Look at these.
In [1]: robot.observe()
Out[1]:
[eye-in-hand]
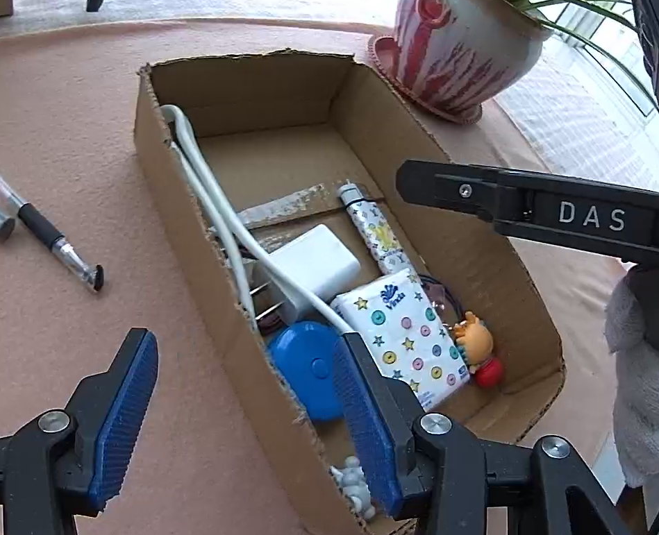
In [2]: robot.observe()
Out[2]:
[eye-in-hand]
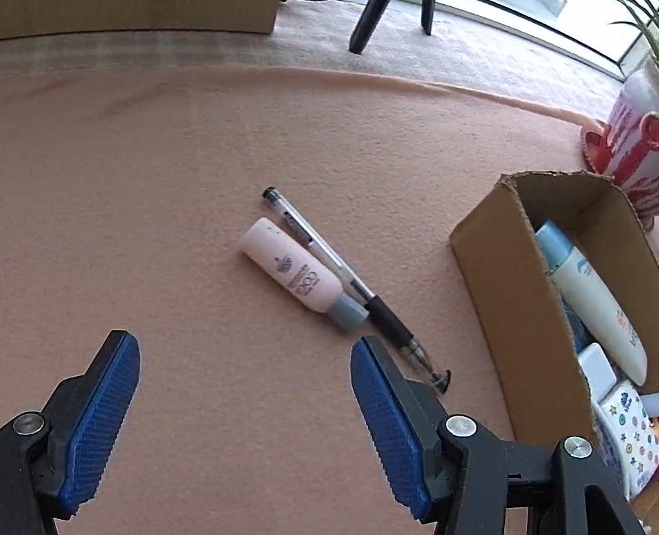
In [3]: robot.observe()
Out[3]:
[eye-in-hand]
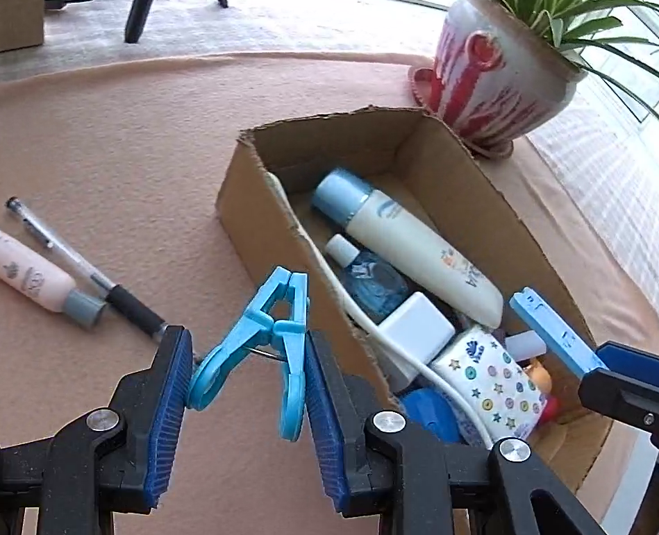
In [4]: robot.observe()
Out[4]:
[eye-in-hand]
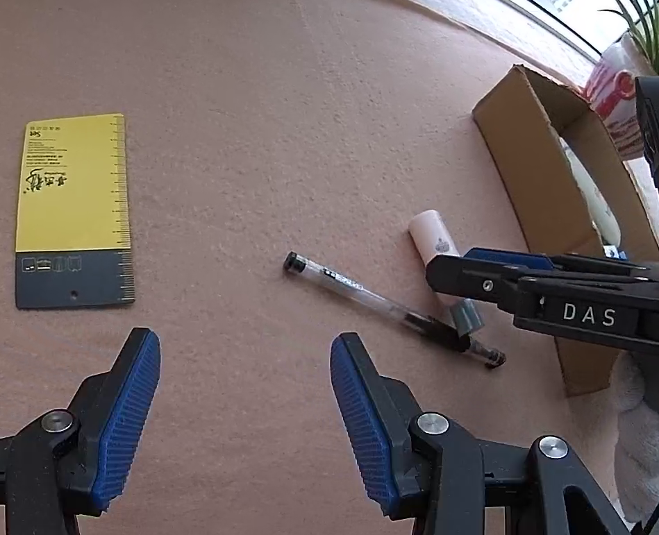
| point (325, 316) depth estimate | 7.9 inches |
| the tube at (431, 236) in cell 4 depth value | 9.4 inches |
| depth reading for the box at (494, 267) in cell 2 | 9.4 inches |
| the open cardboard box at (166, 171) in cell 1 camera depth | 7.5 inches |
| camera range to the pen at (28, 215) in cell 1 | 7.2 inches |
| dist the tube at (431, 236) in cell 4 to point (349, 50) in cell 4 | 6.4 inches |
